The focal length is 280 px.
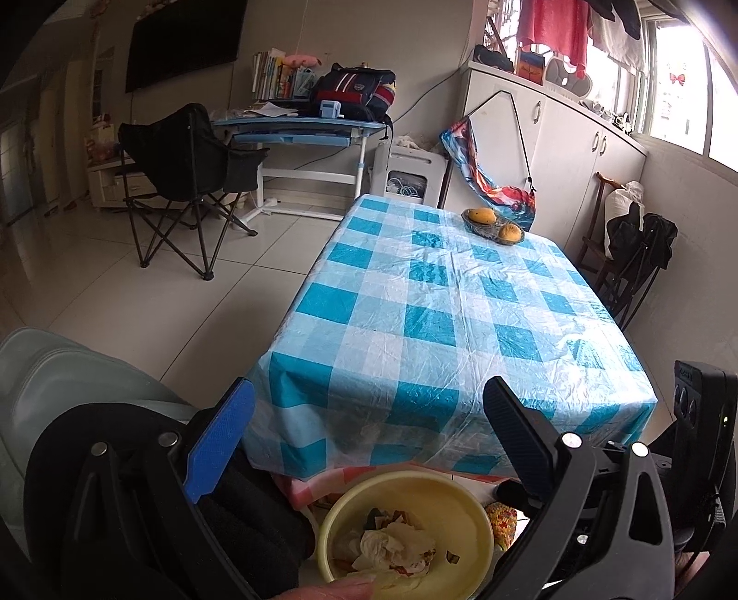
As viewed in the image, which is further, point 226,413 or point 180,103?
point 180,103

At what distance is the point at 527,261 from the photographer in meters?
0.475

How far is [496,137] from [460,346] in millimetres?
1291

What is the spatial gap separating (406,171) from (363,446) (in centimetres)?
130.2

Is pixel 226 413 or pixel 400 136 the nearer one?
pixel 226 413

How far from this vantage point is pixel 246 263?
1.117 meters

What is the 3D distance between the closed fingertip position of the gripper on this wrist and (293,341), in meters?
0.135

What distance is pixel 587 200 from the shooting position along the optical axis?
1.166 metres

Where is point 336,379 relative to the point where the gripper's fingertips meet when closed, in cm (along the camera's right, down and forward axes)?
(-2.5, 3.1, 9.8)

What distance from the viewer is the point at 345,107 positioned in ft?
3.143

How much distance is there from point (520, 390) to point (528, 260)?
0.343 metres

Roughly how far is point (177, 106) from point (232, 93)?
0.521 m

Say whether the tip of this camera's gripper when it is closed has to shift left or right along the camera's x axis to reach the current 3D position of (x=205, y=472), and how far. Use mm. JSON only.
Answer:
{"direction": "left", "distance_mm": 49}

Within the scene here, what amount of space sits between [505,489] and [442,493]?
287mm

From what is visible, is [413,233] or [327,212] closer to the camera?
[413,233]

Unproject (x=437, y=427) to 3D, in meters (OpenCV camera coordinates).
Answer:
(0.064, 0.117, 0.237)

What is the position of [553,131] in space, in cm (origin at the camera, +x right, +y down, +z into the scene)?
(93.9, -84.7, 101.6)

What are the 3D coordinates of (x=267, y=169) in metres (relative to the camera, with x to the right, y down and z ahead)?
(-0.557, -0.729, 1.402)

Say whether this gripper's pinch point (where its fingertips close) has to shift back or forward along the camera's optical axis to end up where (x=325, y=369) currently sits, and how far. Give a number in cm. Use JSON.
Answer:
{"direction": "forward", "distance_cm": 10.0}

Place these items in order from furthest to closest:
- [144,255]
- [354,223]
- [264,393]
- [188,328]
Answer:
[144,255], [188,328], [354,223], [264,393]

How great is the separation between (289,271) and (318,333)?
0.910 meters

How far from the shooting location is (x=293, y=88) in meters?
1.194

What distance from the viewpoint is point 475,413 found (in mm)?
223

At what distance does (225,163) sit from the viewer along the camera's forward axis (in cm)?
86.0

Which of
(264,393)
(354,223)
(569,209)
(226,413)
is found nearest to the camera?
(226,413)

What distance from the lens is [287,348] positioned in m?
0.241

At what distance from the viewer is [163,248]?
3.727 feet
